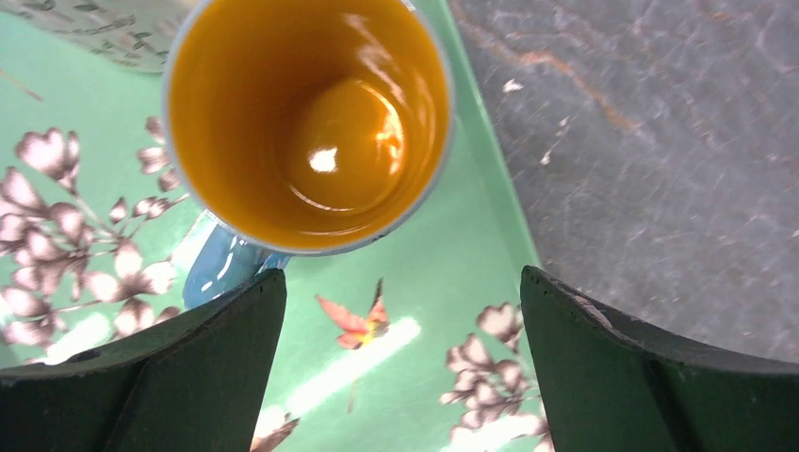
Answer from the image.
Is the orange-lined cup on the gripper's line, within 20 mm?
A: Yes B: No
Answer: B: No
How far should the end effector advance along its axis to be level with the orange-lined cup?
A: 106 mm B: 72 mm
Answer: A: 106 mm
